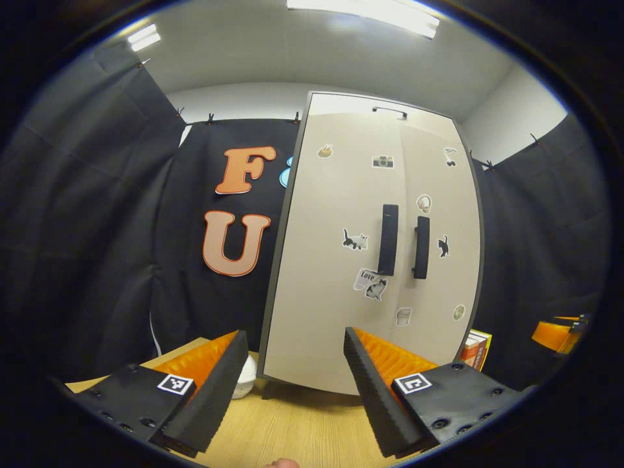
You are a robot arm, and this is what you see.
closer: the spot at pixel (467,222) or the spot at pixel (379,119): spot at pixel (467,222)
camera-to-spot at pixel (389,189) distance (cm): 42.4
sensor-to-spot at pixel (230,109) distance (cm): 105.7
distance from camera to the spot at pixel (293,286) (cm): 42.4
far object the spot at pixel (430,249) vs the spot at pixel (164,275): spot at pixel (164,275)
the spot at pixel (430,249) distance from the spot at pixel (389,189) (cm): 17.6
